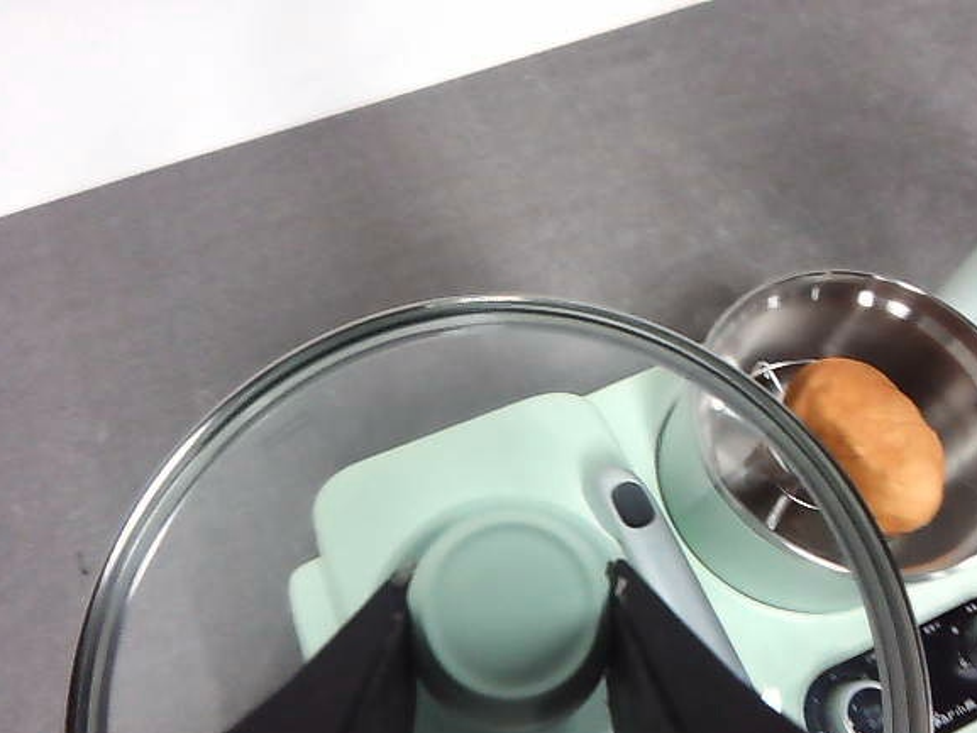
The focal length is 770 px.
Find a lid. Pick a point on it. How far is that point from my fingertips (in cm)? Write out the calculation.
Where the fingertips would meet: pixel (516, 591), depth ~ 12.3 cm
Lid: pixel (473, 444), depth ~ 40.9 cm
Ahead = object depth - fingertip depth = 40.9 - 12.3 = 28.6 cm
Right of the fingertips ~ -2.1 cm
Down from the fingertips ~ -1.0 cm
Straight-line distance = sqrt(ahead**2 + right**2 + down**2) = sqrt(28.6**2 + (-2.1)**2 + (-1.0)**2) = 28.7 cm
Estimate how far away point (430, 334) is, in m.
0.179
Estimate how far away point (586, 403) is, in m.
0.422
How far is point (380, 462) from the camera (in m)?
0.403
